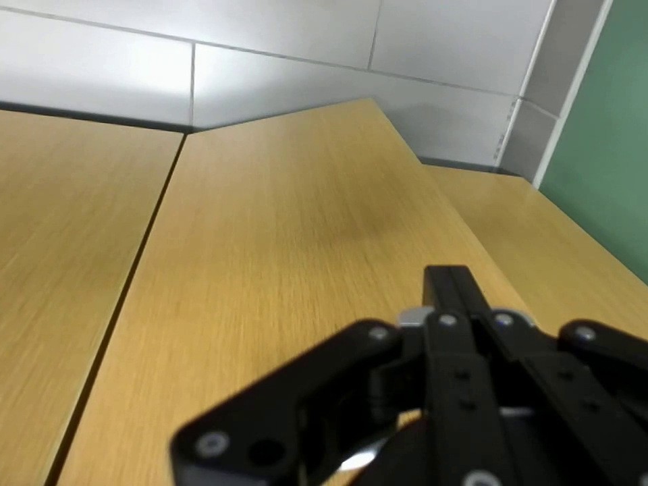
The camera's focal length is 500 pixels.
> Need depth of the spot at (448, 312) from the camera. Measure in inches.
5.1
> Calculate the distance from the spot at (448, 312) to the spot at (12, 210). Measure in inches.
20.7
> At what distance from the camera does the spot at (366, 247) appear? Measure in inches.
17.7
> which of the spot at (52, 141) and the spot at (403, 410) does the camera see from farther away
spot at (52, 141)
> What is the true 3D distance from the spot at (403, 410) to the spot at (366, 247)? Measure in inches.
12.9
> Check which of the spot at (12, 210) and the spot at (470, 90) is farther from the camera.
spot at (470, 90)
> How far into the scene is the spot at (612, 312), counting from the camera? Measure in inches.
21.4
